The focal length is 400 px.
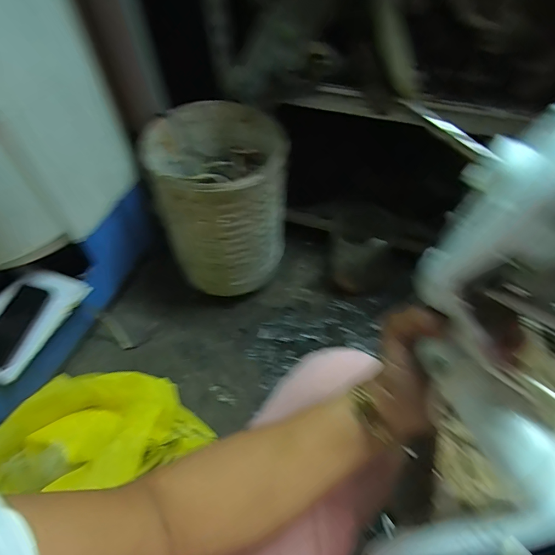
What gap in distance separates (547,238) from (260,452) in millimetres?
246

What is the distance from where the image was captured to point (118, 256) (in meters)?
0.94

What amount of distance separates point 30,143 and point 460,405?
737 millimetres

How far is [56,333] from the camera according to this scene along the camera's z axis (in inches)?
28.89

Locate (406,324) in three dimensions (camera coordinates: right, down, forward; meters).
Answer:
(0.096, 0.035, 0.299)

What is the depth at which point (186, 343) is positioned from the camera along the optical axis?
0.91 meters

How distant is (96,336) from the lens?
94.1 centimetres

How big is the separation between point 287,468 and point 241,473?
0.04m

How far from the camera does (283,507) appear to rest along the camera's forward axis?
1.023 ft

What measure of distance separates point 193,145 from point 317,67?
297mm

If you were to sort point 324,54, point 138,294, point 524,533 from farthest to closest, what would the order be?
point 138,294 > point 324,54 > point 524,533

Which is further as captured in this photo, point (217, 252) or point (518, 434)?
point (217, 252)

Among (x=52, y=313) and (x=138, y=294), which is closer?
(x=52, y=313)

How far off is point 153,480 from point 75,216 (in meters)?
0.76

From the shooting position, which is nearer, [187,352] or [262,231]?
[262,231]

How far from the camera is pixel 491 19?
65.7 cm

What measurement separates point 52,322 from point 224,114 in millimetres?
519

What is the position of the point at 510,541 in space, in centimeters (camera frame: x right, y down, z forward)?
(13.2, 15.0, 23.0)

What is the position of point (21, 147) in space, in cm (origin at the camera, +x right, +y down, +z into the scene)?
(-42.8, -21.7, 65.5)

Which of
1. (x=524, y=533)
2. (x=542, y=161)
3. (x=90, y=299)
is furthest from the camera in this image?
(x=90, y=299)

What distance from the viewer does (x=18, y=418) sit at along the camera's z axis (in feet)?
2.02

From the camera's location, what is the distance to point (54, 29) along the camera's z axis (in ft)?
1.44

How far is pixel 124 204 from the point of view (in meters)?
0.91
